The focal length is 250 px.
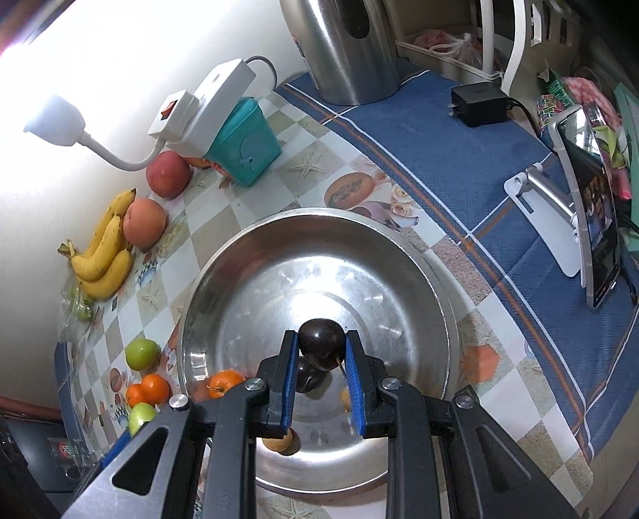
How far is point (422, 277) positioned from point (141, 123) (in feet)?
1.50

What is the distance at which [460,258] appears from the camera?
0.18m

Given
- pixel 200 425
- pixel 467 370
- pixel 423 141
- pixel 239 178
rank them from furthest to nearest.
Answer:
pixel 239 178 → pixel 423 141 → pixel 467 370 → pixel 200 425

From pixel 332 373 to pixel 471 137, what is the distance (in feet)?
0.93

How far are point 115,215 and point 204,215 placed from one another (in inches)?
6.82

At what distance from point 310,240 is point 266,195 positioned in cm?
9.3

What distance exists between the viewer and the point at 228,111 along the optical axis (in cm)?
20.0

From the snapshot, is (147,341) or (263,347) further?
(147,341)

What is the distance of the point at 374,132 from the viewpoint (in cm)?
25.4

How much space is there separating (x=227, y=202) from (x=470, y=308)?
28.1 cm

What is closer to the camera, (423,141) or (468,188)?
(468,188)

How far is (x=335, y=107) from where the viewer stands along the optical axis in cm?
29.4

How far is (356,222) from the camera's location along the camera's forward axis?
0.597 ft

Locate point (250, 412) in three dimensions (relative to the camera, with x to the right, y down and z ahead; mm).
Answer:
(-21, 47, 63)

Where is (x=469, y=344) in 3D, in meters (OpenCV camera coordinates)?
(0.114, 0.062, 0.153)

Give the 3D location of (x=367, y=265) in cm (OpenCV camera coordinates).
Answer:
(3.9, 0.5, 19.7)

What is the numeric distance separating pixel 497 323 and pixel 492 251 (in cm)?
6.0

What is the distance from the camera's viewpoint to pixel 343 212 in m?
0.19

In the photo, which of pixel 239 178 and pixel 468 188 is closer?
pixel 468 188

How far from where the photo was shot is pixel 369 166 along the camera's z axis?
236mm

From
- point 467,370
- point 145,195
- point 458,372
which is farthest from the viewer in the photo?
point 145,195

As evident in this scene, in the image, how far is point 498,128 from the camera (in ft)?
0.68

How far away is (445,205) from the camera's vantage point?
0.20 m
